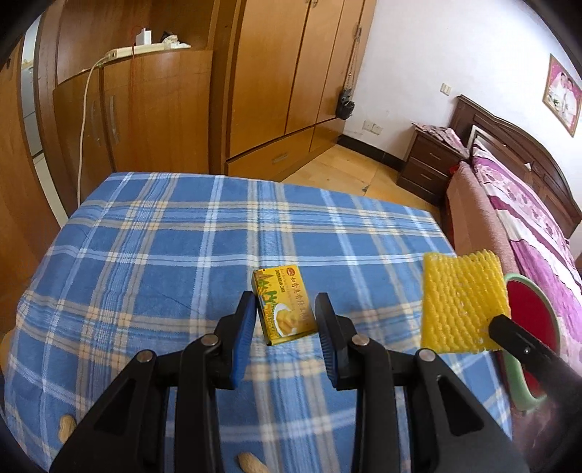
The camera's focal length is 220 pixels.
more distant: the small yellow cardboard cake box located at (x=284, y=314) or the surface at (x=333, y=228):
The surface at (x=333, y=228)
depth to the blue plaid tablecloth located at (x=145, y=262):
18.4 centimeters
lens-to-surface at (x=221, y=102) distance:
59.4 centimeters
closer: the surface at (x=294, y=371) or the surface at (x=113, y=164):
The surface at (x=294, y=371)
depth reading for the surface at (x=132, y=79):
36.2 centimeters
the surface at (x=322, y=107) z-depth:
122.9 centimeters
